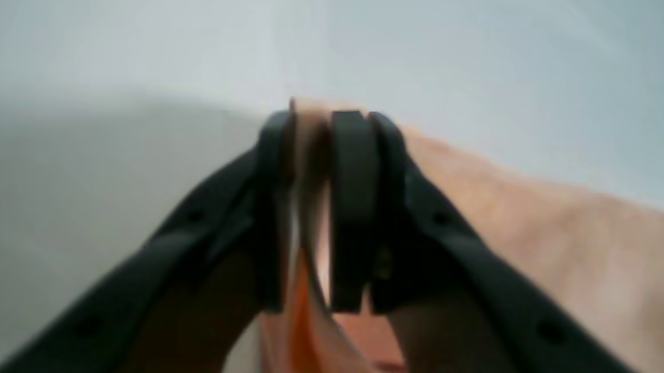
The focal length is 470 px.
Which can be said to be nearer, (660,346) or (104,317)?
(104,317)

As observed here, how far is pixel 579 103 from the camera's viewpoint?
0.156m

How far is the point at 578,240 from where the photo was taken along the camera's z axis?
0.480 ft

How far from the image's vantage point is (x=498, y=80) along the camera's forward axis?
6.16 inches

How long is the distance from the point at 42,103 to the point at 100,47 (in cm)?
2.9

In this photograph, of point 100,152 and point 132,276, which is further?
point 100,152

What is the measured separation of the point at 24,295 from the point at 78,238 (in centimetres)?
2.8

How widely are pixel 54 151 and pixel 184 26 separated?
0.208ft

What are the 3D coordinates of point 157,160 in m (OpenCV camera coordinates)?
(-0.060, -0.009, 0.160)

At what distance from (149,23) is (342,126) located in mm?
98

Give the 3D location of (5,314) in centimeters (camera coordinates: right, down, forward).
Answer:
(-11.5, 4.5, 16.2)

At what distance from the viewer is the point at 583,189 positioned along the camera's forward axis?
155mm

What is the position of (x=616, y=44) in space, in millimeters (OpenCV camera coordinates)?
(94, -47, 156)

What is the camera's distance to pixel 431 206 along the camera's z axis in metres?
0.089

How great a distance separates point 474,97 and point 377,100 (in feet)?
0.106

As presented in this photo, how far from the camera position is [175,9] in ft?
0.526

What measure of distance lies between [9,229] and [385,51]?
0.145m

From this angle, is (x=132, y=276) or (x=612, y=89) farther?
(x=612, y=89)

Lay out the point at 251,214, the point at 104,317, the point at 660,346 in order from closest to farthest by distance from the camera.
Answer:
the point at 104,317 → the point at 251,214 → the point at 660,346

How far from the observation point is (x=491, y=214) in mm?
148

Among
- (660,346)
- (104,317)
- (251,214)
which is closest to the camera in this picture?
(104,317)

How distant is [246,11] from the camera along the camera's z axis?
0.159 meters

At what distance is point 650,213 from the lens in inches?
6.14
